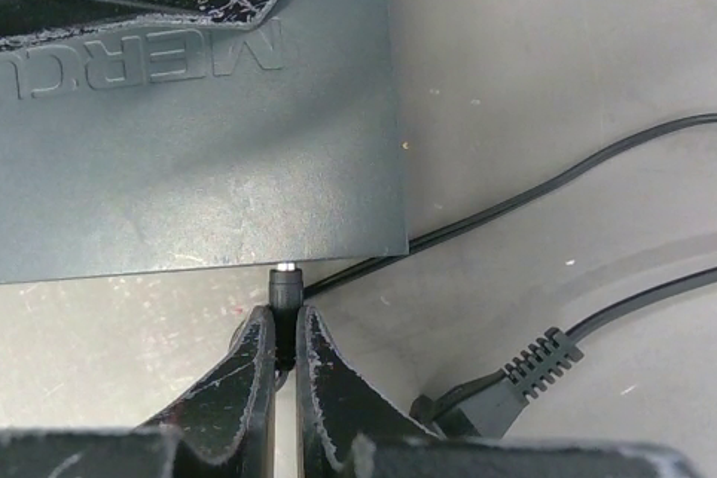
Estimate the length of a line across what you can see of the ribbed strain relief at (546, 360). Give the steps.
Physical size ≈ 1.6 cm
Endpoints: (515, 386), (570, 341)
Size in the image = √((570 - 515)² + (386 - 341)²) = 71 px
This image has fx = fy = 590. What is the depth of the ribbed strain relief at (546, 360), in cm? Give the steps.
Distance = focal length × physical size / size in the image = 590 × 1.6 / 71 = 13.3 cm
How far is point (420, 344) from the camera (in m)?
0.156
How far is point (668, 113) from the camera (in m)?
0.144
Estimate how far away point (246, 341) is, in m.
0.112
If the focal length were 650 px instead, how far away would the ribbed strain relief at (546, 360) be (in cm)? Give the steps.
Distance = focal length × physical size / size in the image = 650 × 1.6 / 71 = 14.6 cm
